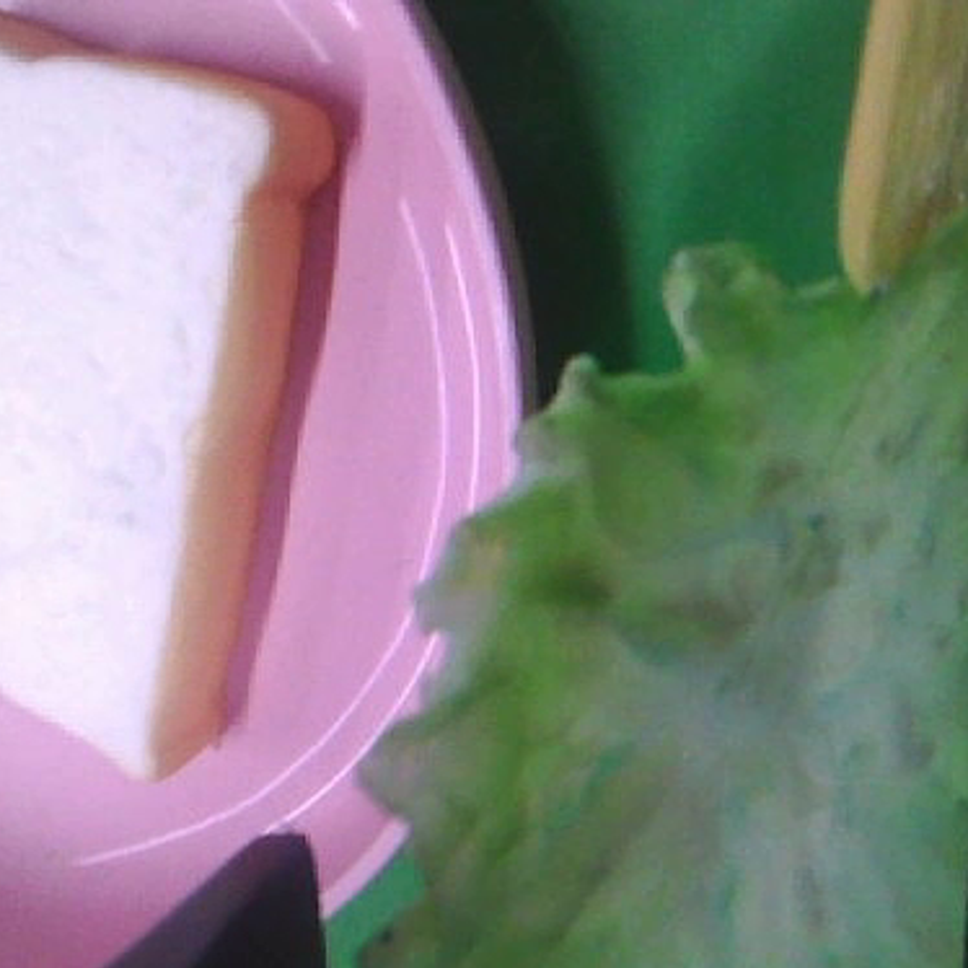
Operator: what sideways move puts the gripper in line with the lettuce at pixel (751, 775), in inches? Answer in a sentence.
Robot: Centering the tool tip on the lettuce at pixel (751, 775) calls for a sideways translation of 0.6 inches right.
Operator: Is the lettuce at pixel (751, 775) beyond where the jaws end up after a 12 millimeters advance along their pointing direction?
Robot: Yes.
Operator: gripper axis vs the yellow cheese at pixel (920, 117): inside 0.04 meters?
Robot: No.
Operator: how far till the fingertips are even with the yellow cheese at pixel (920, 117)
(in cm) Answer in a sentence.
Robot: Measured along the approach axis, the fingertips are short of the yellow cheese at pixel (920, 117) by 2.8 centimeters.
